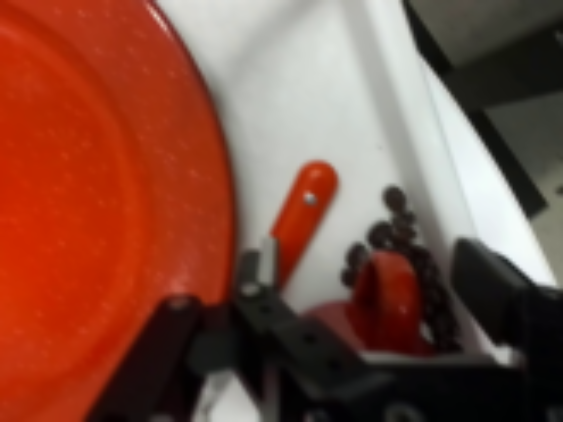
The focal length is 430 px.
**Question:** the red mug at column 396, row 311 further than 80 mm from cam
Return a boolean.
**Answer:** True

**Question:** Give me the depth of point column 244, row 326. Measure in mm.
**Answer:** 111 mm.

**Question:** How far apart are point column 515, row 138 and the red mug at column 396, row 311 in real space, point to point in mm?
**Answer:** 930 mm.

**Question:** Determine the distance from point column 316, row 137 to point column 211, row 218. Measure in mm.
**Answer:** 58 mm.

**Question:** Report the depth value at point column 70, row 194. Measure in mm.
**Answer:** 185 mm.

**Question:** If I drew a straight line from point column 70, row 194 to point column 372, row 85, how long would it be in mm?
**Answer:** 136 mm.

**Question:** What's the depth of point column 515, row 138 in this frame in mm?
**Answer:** 912 mm.

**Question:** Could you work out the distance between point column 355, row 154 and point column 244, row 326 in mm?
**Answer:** 104 mm.

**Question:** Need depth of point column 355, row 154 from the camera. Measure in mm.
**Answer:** 189 mm.

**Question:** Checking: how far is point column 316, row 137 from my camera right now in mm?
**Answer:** 188 mm.

